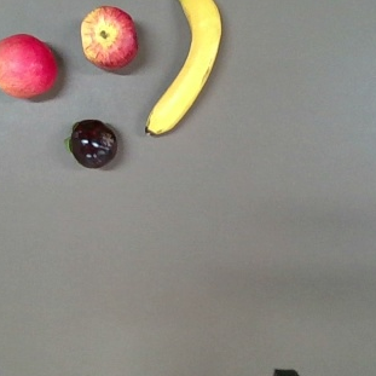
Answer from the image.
How far away from the viewer does the spot at (145,317) sit? Round it.

65 cm

Now find how far the spot at (145,317) is from the spot at (314,177). Round it.

30 cm

How much is the distance from the spot at (346,311) to the fruits at pixel (93,145)? Round it.

41 cm

What distance is the fruits at pixel (93,145) from the camera at? Round it.

57 cm

Is the spot at (55,312) farther from the camera than the spot at (90,15), or is it the other way around?

The spot at (55,312)

What distance is the spot at (314,177) from the camera at? Round it.

63 cm

